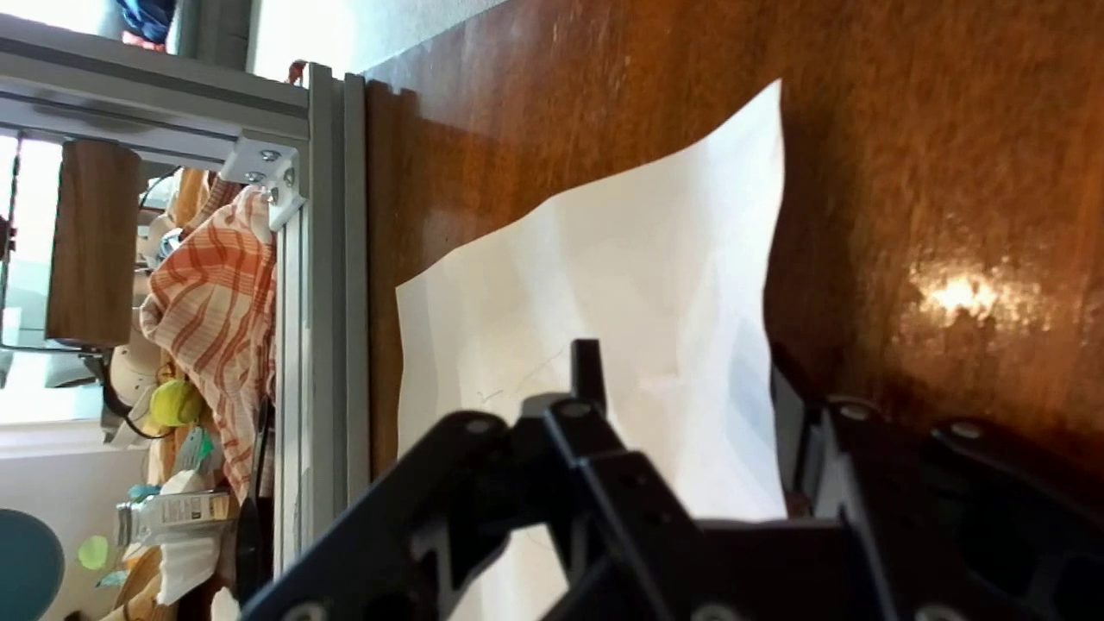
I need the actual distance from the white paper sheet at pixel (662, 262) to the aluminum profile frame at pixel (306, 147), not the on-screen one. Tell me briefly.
About 30.9 centimeters apart.

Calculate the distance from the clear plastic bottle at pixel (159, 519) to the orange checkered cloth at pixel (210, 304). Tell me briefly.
approx 25.7 centimeters

